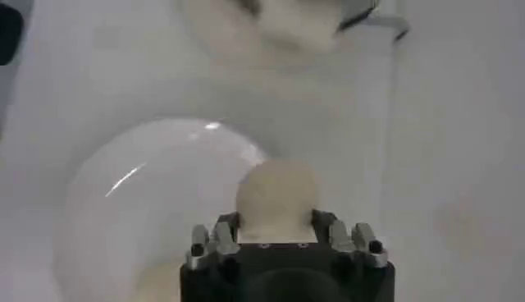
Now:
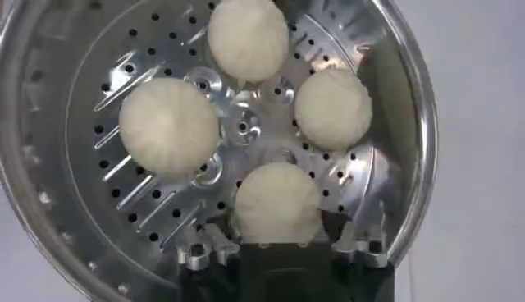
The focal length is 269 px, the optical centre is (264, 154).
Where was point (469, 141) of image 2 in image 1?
out of view
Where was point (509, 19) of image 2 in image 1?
out of view
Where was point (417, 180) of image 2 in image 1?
out of view
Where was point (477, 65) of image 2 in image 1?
out of view
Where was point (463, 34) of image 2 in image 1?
out of view
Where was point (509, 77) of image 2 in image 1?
out of view
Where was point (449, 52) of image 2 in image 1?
out of view
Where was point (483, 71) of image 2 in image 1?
out of view
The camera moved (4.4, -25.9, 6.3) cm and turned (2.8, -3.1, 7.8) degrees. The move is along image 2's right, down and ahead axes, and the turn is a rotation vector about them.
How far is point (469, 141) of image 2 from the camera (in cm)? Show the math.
Same point in image 1: out of view, so can't triangulate
Estimated depth ~ 35.8 cm
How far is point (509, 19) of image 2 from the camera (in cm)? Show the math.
Same point in image 1: out of view, so can't triangulate
Estimated depth ~ 34.3 cm
